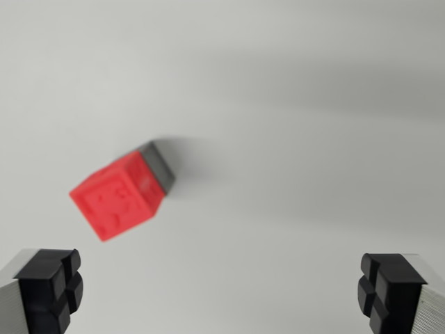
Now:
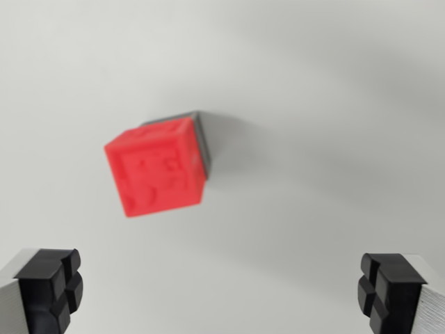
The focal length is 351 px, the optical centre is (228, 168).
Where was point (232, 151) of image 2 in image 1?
[190, 164]
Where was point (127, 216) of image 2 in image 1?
[102, 240]
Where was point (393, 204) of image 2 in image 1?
[340, 173]
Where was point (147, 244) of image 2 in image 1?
[146, 258]
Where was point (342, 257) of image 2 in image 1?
[312, 229]
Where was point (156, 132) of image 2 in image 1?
[108, 170]
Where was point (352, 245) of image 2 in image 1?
[317, 216]
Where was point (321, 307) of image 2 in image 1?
[308, 276]
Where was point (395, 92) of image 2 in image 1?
[309, 78]
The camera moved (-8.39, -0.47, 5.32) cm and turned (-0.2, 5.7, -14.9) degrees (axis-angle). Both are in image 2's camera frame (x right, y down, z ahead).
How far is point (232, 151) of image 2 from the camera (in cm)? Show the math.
Same point in image 1: (190, 164)
Lens distortion: small
With the camera's turn undone = (190, 164) rotated by (0.2, -5.7, 14.9) degrees = (157, 148)
Parallax in x = 157 − 232 = -75 px
Pixels from centre = 157 − 228 = -71 px
Depth = (focal length × move right − pixels from centre × move ahead) / parallax = (351 × (-8.39) − (-71) × 5.32) / (-75) = (-2944.89 − (-377.72)) / (-75) = -2567.17 / (-75) = 34.2 cm
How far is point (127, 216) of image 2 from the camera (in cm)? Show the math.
Same point in image 1: (102, 240)
Lens distortion: small
With the camera's turn undone = (102, 240) rotated by (0.2, -5.7, 14.9) degrees = (46, 201)
Parallax in x = 46 − 127 = -81 px
Pixels from centre = 46 − 228 = -182 px
Depth = (focal length × move right − pixels from centre × move ahead) / parallax = (351 × (-8.39) − (-182) × 5.32) / (-81) = (-2944.89 − (-968.24)) / (-81) = -1976.65 / (-81) = 24.4 cm
